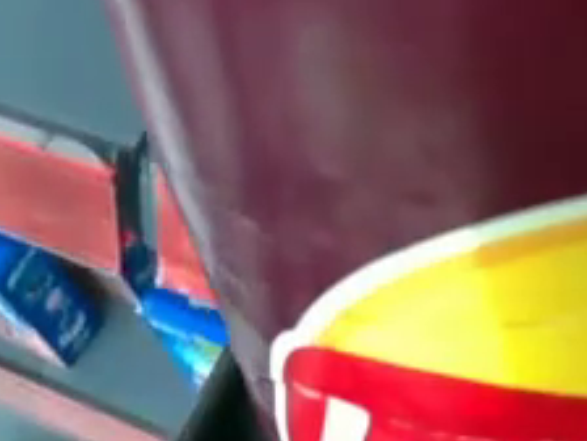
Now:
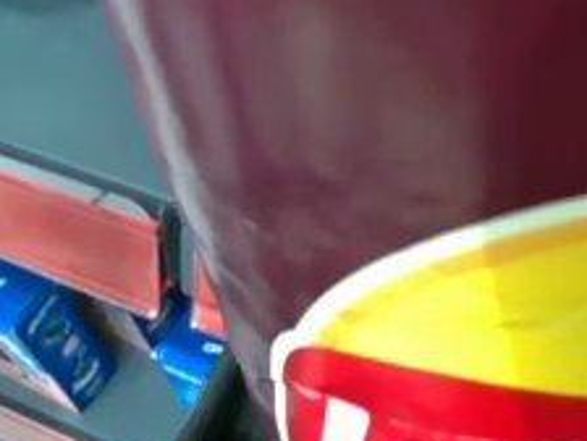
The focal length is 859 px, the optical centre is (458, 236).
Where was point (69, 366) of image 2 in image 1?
[53, 319]
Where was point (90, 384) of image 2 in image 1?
[76, 338]
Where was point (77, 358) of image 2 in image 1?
[61, 312]
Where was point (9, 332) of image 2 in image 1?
out of view
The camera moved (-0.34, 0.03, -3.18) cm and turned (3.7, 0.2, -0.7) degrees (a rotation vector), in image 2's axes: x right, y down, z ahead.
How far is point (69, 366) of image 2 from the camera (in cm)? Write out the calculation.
Same point in image 1: (53, 319)
Lens distortion: small
Corrected for the turn = (53, 319) rotated by (-3.7, -0.2, 0.7) degrees = (45, 371)
Shift in x = 45 − 69 = -24 px
Pixels from centre = 45 − 458 = -413 px
Depth = (focal length × move right − pixels from centre × move ahead) ÷ shift = (859 × (-0.34) − (-413) × (-3.18)) ÷ (-24) = (-292.06 − 1313.34) ÷ (-24) = -1605.4 ÷ (-24) = 66.9 cm
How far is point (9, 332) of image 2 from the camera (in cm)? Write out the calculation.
Same point in image 1: out of view, so can't triangulate
Depth ≈ 62.4 cm
